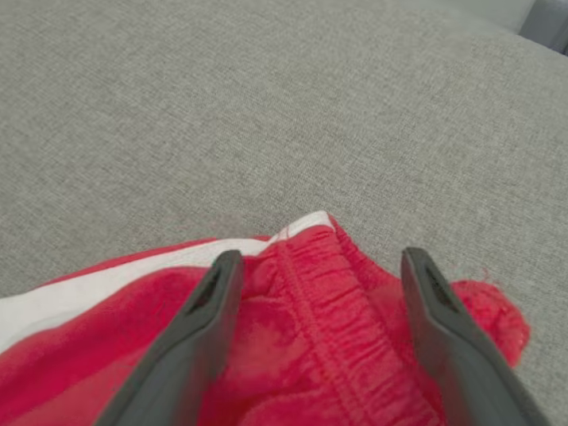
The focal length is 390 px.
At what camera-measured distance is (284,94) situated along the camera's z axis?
193 mm

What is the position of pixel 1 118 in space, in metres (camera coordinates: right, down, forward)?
(-0.136, -0.046, 0.198)

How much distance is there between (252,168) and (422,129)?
81mm

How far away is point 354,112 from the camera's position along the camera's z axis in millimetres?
186

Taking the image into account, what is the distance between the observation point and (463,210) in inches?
6.35

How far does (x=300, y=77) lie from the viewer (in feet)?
0.646

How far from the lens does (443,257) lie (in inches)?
6.01

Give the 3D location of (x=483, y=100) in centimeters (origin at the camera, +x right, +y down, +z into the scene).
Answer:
(9.9, -5.6, 18.8)

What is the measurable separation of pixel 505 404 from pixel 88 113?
7.99 inches

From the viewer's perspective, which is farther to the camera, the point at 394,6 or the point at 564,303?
the point at 394,6

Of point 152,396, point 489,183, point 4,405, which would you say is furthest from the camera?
point 489,183

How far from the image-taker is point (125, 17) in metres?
0.224

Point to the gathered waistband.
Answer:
(326,305)

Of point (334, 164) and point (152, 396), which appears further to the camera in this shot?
point (334, 164)

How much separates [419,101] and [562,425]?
148 millimetres

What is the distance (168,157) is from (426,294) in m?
0.133

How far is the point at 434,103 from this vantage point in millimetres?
187

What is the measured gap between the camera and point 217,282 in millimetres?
94
